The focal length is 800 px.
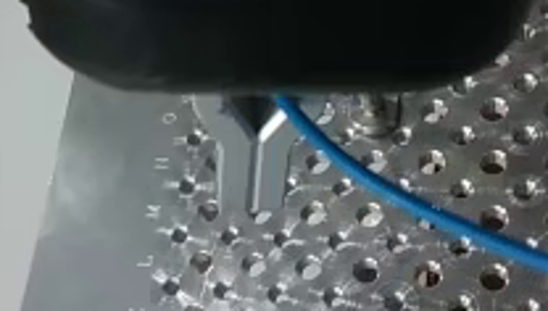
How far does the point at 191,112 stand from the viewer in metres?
0.32

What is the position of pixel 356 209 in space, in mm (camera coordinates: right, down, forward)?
(29, 19, 287)

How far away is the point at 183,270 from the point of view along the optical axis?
0.29m

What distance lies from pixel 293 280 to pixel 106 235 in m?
0.08

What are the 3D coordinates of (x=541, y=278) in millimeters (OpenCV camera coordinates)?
(83, 38, 263)

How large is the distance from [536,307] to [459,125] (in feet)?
0.22

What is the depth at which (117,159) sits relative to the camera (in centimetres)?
32.0

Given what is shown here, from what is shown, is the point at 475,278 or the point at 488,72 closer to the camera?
the point at 475,278

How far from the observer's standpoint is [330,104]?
0.31m

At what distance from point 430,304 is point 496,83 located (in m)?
0.08

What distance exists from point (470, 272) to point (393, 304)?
0.087ft

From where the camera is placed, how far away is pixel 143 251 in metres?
0.30

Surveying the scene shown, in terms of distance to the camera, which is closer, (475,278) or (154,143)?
(475,278)

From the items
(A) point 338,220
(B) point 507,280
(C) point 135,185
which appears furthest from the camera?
(C) point 135,185

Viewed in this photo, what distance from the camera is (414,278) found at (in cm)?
27.4

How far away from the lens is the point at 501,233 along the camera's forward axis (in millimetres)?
272

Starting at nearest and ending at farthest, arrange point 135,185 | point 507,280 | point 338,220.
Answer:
point 507,280 → point 338,220 → point 135,185

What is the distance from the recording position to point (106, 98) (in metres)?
0.33

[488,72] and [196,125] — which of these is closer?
[488,72]

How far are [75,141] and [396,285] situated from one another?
144 mm

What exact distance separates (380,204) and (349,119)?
0.116ft

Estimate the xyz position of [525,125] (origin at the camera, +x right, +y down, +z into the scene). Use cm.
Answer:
(8.5, -1.0, 28.4)

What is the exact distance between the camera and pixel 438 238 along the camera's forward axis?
0.28 m
